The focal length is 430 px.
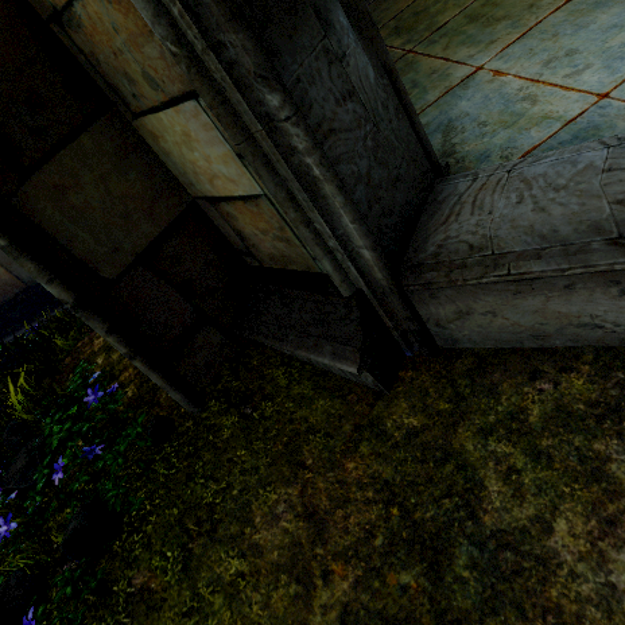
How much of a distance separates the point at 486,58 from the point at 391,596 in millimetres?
3361

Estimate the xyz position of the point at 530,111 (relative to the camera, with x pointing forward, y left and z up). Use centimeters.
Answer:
(238, -130, 120)

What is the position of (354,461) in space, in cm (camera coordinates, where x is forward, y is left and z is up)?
(199, -20, -65)

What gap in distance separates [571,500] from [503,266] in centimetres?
84

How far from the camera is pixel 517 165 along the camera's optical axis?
1819 millimetres

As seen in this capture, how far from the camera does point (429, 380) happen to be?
6.77ft

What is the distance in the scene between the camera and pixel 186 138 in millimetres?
1767

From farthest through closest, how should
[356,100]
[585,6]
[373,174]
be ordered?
[585,6] > [373,174] > [356,100]

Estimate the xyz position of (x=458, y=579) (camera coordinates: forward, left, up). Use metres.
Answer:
(1.54, -0.50, -0.90)

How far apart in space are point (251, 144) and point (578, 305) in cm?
133

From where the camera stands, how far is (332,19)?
1.43 m

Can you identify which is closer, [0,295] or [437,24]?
[437,24]

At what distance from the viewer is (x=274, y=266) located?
234 centimetres

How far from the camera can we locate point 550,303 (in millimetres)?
1612

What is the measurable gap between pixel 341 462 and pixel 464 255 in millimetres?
1064

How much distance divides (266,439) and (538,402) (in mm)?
1254

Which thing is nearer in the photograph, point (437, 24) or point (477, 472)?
point (477, 472)

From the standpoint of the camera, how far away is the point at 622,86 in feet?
6.85

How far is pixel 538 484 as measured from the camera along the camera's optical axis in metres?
1.59

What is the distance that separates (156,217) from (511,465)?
190cm

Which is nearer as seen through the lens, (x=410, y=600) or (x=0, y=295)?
(x=410, y=600)

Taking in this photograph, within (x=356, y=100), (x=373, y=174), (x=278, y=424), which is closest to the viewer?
(x=356, y=100)

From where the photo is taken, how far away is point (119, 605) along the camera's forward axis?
1.99m
